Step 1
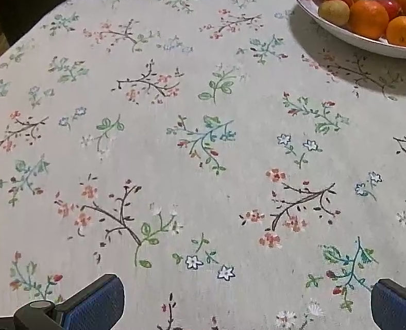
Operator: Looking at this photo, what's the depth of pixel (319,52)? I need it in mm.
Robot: About 308mm
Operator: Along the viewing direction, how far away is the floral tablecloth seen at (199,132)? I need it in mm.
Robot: About 264mm
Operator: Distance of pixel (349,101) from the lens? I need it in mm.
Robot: About 269mm
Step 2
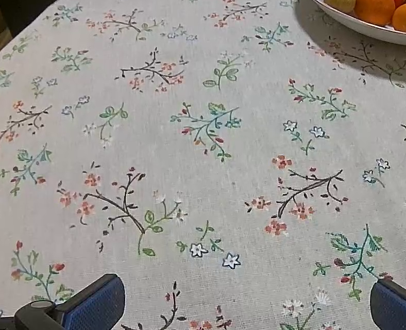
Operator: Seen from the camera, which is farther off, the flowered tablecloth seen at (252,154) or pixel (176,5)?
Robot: Pixel (176,5)
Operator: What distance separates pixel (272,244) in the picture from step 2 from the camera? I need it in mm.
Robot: About 199mm
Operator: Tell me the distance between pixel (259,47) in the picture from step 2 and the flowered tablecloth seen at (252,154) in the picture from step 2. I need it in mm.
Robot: About 110mm
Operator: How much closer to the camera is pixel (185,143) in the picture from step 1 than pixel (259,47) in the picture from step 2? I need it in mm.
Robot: 43mm
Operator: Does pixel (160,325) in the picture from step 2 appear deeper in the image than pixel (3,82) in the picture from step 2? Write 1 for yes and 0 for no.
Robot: 0
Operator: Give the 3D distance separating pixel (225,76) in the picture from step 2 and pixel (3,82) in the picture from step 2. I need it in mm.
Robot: About 208mm
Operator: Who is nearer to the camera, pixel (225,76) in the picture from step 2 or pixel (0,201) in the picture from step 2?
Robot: Pixel (0,201) in the picture from step 2
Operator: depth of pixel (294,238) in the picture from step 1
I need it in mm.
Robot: About 208mm
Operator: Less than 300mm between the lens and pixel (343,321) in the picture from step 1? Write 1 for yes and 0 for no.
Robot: 1
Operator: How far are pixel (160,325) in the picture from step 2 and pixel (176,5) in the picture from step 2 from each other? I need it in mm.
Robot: About 294mm
